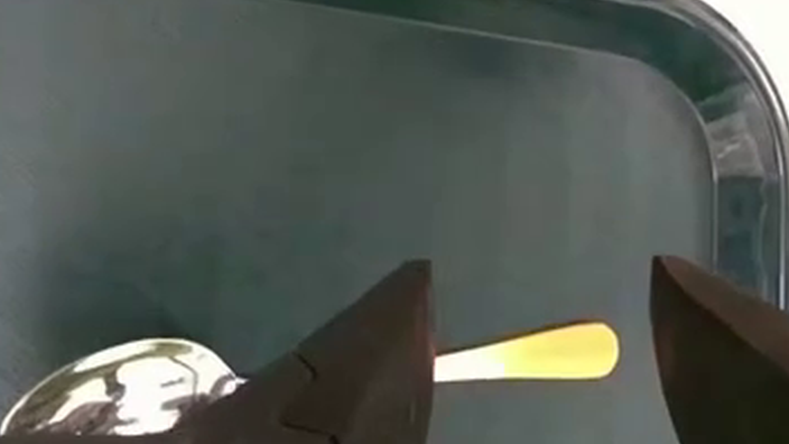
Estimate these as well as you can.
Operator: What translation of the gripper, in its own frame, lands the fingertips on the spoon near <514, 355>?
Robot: 0.2 centimeters to the right, then 7.9 centimeters down, then 9.8 centimeters forward
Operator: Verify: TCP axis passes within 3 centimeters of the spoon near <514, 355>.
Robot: no
